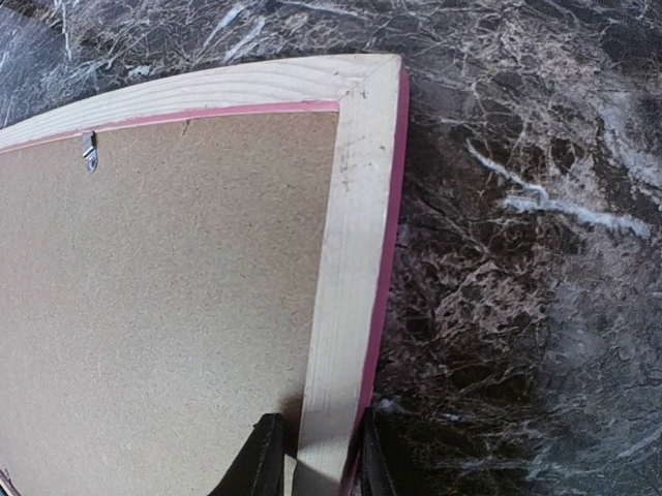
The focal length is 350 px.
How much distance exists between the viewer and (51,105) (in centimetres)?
16.6

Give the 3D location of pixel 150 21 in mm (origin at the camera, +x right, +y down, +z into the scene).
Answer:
(-84, -112, 135)

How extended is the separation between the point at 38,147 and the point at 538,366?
0.257 metres

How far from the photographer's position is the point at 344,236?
0.097 metres

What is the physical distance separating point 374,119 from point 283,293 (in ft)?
0.187

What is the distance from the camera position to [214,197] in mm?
114

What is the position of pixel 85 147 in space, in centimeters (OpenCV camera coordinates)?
(-11.3, -4.9, 13.9)

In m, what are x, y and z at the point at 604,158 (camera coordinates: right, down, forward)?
(0.079, -0.025, 0.075)

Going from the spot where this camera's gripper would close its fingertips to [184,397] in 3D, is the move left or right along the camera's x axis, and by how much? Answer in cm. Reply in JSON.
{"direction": "left", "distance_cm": 5.1}

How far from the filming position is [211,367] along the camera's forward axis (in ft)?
0.368

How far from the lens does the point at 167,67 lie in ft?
0.422

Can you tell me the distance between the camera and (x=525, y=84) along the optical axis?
3.27 inches

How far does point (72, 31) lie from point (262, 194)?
20.5cm

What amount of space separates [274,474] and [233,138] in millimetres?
102

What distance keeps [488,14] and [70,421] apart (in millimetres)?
258

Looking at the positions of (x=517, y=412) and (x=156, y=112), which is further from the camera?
(x=156, y=112)

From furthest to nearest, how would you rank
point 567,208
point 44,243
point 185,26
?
1. point 44,243
2. point 185,26
3. point 567,208

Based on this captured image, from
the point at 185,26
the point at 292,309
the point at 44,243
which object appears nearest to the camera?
the point at 292,309

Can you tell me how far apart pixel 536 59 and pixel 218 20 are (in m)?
0.118

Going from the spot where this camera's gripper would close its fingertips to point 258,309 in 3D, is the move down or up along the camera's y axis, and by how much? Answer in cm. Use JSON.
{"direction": "up", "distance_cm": 3.3}

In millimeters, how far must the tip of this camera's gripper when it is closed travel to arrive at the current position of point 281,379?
20

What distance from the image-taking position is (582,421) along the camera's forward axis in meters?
0.076

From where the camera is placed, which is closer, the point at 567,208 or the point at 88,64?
the point at 567,208

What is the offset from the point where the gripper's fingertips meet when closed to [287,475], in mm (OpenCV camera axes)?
(-12, 25, 9)

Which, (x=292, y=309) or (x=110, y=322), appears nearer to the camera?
(x=292, y=309)

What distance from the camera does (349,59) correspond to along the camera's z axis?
0.096 meters

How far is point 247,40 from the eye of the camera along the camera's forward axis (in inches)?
4.51
